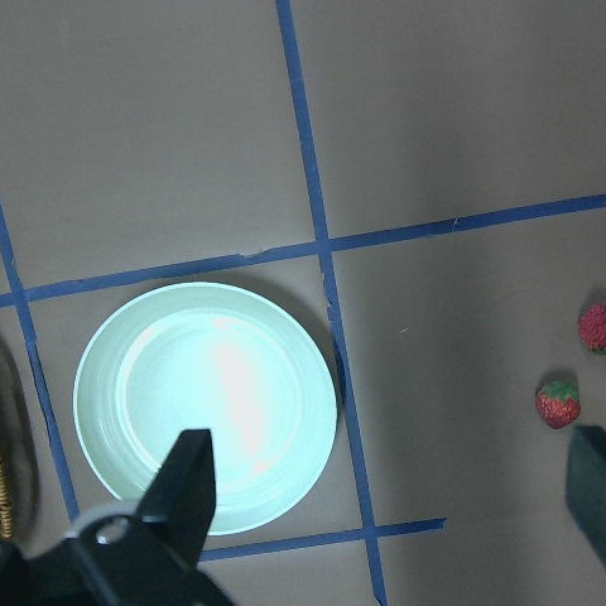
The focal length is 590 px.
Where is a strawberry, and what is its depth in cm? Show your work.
Pixel: (557, 398)
Endpoints: (558, 381), (558, 428)
Apparent size = 428 - 381 = 47 px
True size ≈ 3.4 cm
Distance = focal length * true size / apparent size = 590 * 3.4 / 47 = 42.7 cm
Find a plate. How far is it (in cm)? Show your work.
Pixel: (195, 354)
Endpoints: (84, 355), (330, 451)
Apparent size = sqrt((330 - 84)^2 + (451 - 355)^2) = 264 px
True size ≈ 19.7 cm
Distance = focal length * true size / apparent size = 590 * 19.7 / 264 = 44.0 cm
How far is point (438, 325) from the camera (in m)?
0.452
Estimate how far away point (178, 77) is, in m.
0.421
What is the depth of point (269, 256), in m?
0.444
